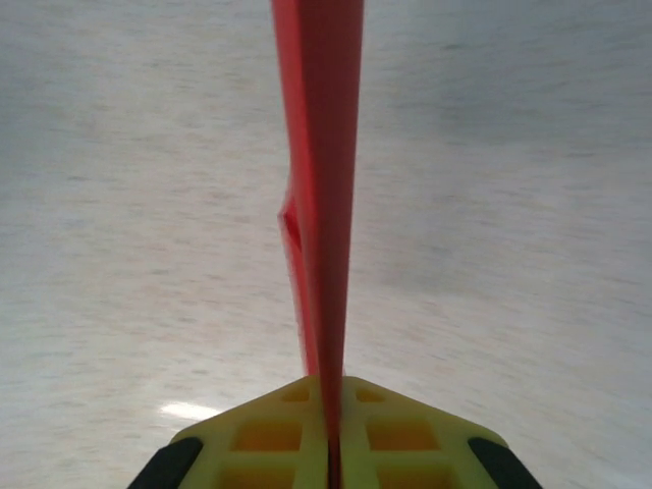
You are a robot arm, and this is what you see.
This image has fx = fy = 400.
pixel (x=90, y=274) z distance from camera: 28.1 centimetres
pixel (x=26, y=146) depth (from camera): 28.5 centimetres
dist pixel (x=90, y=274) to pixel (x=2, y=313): 7.6 centimetres
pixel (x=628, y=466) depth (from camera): 24.5 centimetres
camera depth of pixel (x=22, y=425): 28.9 centimetres
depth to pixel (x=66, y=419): 28.6 centimetres
